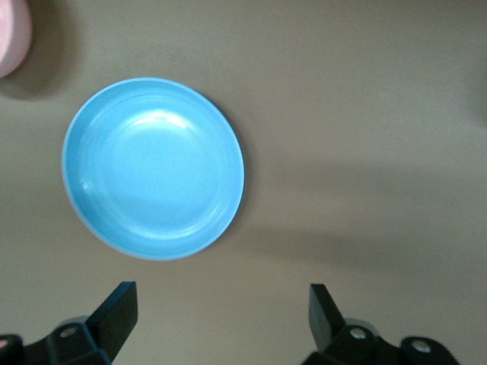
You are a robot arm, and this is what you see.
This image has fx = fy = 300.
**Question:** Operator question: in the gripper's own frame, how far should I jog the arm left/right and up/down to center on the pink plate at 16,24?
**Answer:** Left: 19.9 cm and up: 19.3 cm

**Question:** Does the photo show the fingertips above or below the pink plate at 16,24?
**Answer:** Below

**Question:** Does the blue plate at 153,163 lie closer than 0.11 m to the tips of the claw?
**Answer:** Nope

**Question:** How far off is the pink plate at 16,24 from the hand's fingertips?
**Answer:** 30.6 cm

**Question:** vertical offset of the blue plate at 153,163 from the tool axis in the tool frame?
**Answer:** Up: 6.3 cm

